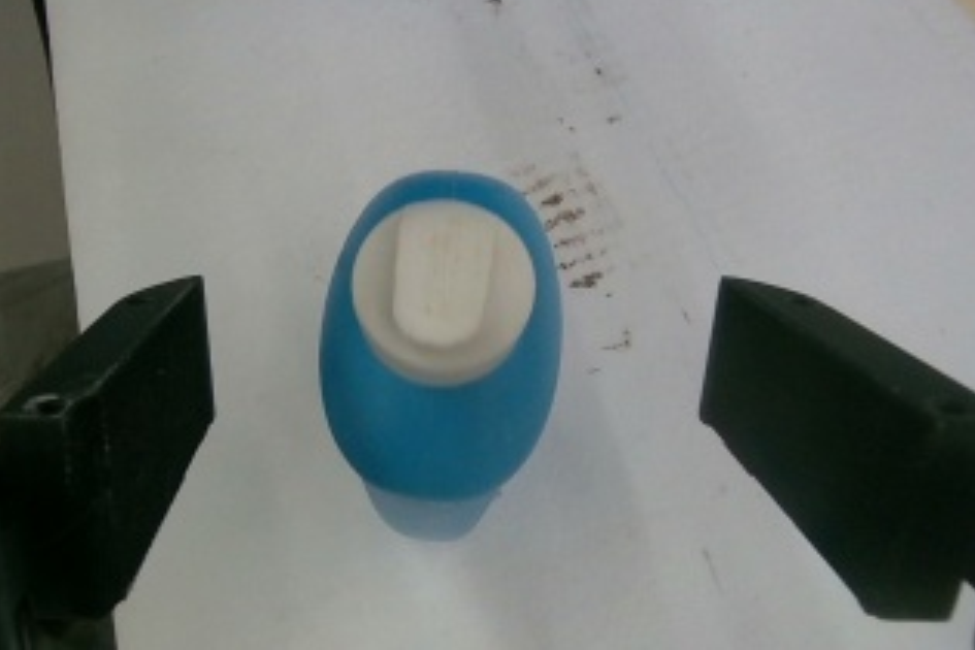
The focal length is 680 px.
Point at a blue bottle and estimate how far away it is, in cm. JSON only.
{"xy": [437, 348], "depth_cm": 11.8}
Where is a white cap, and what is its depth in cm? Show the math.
Position in the image: (444, 283)
Endpoints: (444, 202), (444, 382)
Apparent size = 382 − 202 = 180 px
Actual size ≈ 3.4 cm
Distance from the camera = focal length × actual size / apparent size = 680 × 3.4 / 180 = 12.8 cm
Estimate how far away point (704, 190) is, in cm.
33.5
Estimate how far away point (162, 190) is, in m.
0.349
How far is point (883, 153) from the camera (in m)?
0.339
